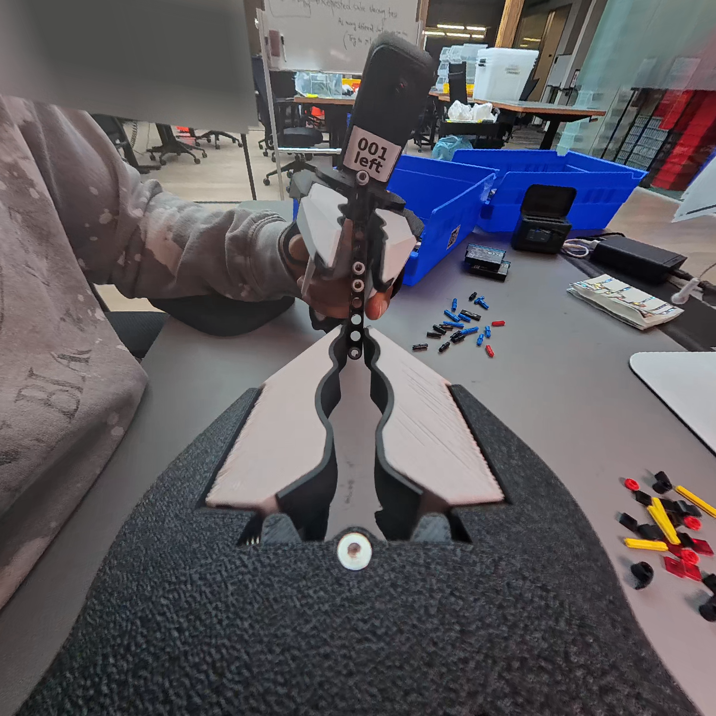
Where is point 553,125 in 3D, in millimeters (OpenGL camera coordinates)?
(1720, 2042, -2642)

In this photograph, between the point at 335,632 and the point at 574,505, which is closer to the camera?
the point at 335,632

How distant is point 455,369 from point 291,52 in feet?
7.93

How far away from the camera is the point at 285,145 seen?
112.76 inches

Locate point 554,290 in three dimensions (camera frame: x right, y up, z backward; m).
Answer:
(0.274, 0.094, -0.419)

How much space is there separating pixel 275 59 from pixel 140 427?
2446 millimetres

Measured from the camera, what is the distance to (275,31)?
5.651 feet

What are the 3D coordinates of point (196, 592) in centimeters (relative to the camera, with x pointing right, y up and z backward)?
(-2.5, -3.6, -4.7)

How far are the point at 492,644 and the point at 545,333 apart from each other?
1.212 feet

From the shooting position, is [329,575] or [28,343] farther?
[28,343]

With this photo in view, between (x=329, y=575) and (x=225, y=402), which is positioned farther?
(x=225, y=402)

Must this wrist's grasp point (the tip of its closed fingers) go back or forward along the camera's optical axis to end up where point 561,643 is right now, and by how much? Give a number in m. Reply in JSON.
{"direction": "back", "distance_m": 0.111}

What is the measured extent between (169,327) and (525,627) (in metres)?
0.38

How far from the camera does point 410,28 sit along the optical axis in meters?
1.80

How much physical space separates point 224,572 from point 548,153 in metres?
0.92

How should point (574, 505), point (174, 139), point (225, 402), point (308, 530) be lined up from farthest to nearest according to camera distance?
1. point (174, 139)
2. point (225, 402)
3. point (308, 530)
4. point (574, 505)

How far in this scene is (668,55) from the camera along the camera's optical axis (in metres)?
3.44

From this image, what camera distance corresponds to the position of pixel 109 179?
0.940 ft

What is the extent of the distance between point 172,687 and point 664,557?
0.27m

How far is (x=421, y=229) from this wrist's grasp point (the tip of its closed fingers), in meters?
0.10

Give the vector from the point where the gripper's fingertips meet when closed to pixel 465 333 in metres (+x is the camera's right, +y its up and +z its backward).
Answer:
(0.119, 0.013, -0.180)

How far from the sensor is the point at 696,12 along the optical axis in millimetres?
3167

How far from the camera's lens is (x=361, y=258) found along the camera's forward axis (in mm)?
143

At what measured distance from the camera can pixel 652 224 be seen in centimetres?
275.8

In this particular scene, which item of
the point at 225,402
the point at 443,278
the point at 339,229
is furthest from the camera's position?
the point at 443,278

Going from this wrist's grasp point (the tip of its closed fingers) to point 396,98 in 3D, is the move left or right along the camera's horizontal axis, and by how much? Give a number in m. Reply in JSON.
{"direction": "right", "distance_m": 0.026}

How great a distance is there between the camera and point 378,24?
1764mm
